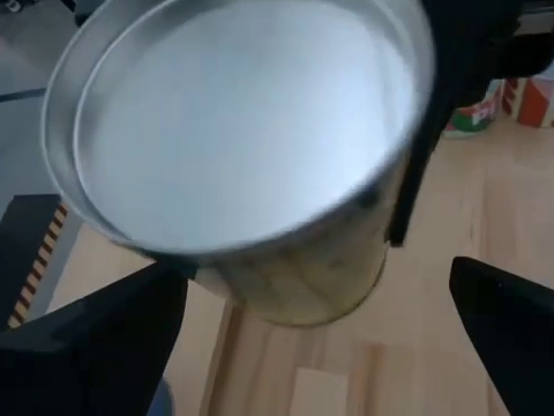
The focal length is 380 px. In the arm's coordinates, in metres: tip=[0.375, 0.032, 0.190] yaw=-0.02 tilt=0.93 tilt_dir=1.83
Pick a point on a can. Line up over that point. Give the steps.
Can: pixel (547, 98)
Where the gripper would land: (408, 367)
Offset right in the picture ≈ 0.133 m
Offset up in the picture ≈ 0.170 m
Picture right, in the arm's axes = (cos(yaw), sin(yaw)) = (cos(-0.02), sin(-0.02)) = (1.000, -0.020)
Picture up, in the arm's axes = (-sin(yaw), cos(yaw)) = (0.020, 1.000)
Move = offset right × picture right + offset up × picture up = 0.133 × (1.000, -0.020) + 0.170 × (0.020, 1.000) = (0.136, 0.167) m
Goal = tip + move = (0.375, 0.032) + (0.136, 0.167) = (0.511, 0.199) m
Distance to move = √(0.136² + 0.167²) = 0.215 m
Already lined up (within 0.02 m)? 0.215 ≥ 0.02, so no
